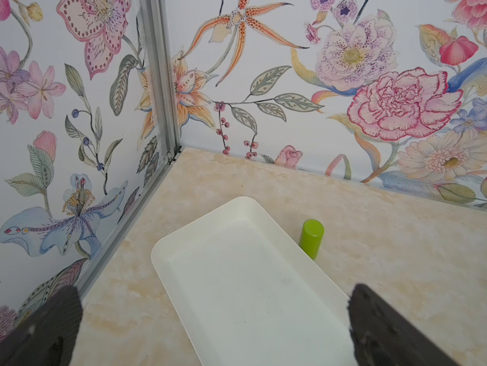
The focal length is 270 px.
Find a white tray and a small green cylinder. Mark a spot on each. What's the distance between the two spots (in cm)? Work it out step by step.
White tray: pixel (261, 308), depth ~ 36.9 cm
Small green cylinder: pixel (313, 228), depth ~ 39.9 cm
Difference in the image plane ~ 12.2 cm
Depth difference = 39.9 - 36.9 = 3.0 cm
Straight-line distance = sqrt(difference in the image plane**2 + depth difference**2) = sqrt(12.2**2 + 3.0**2) = 12.6 cm
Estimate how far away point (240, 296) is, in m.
0.382
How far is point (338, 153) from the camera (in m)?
0.559
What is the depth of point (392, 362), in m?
0.074
